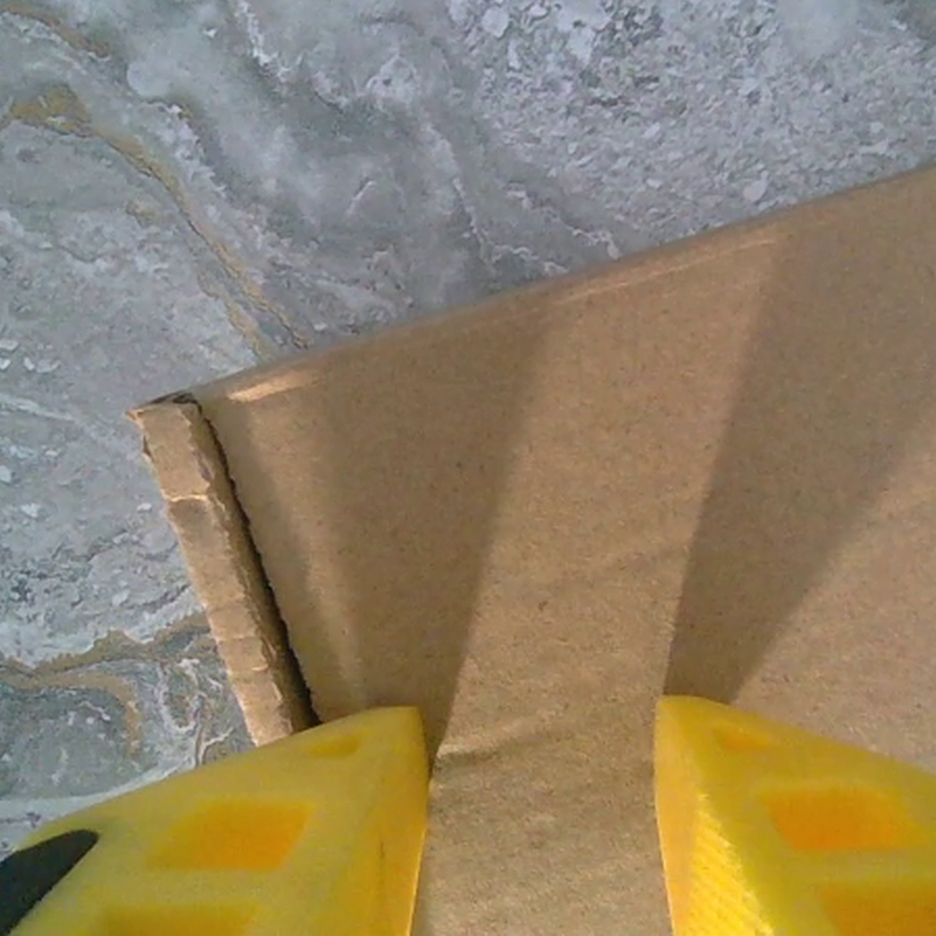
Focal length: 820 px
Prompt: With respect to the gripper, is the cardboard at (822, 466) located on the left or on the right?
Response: right

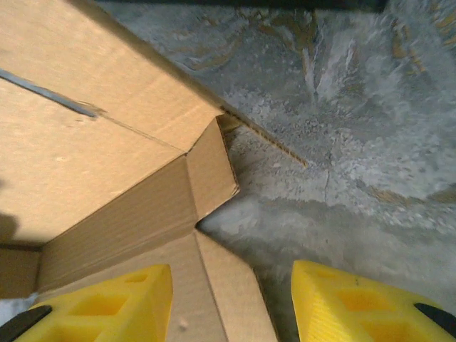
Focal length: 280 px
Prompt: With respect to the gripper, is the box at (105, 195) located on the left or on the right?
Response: left

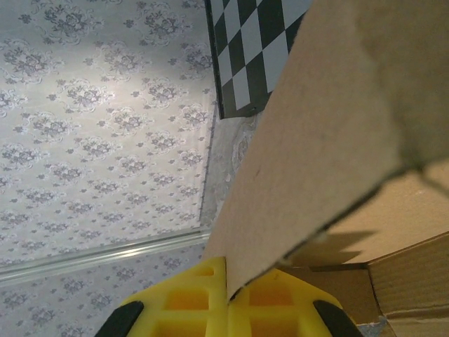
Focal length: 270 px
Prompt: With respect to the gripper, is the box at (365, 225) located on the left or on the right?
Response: right

